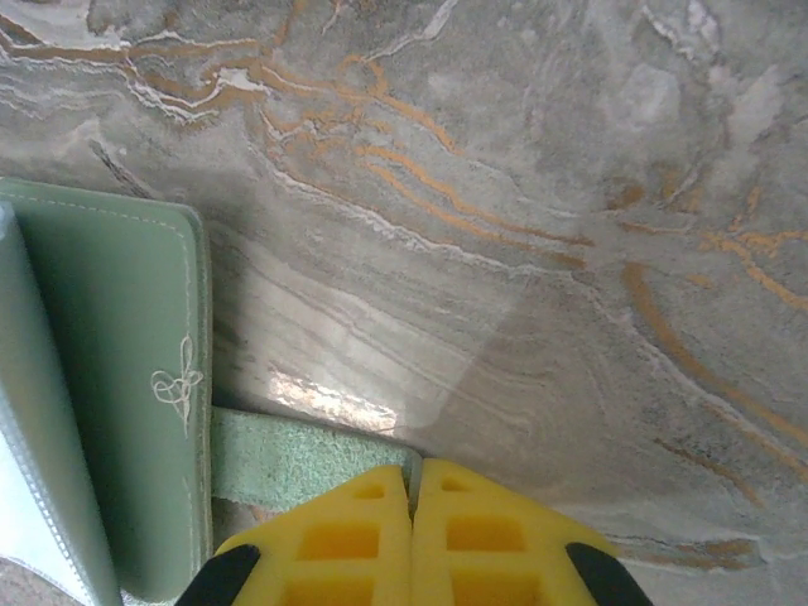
in-plane offset from the tool axis to the cover at column 121, row 368: left: 58 millimetres / up: 18 millimetres
the cover at column 121, row 368 forward offset from the fingertips along the tool axis: 15 millimetres
